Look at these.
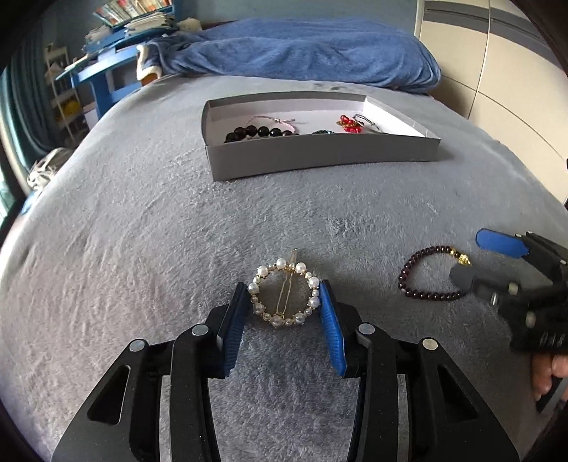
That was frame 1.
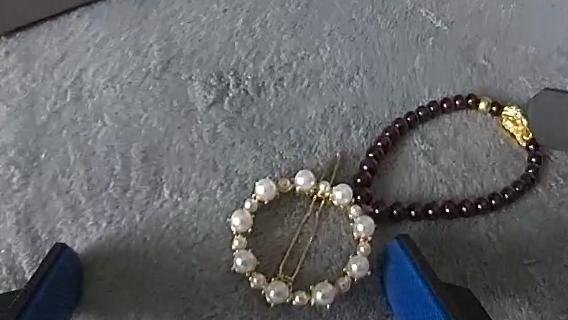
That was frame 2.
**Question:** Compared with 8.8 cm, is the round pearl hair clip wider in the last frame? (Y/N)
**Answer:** N

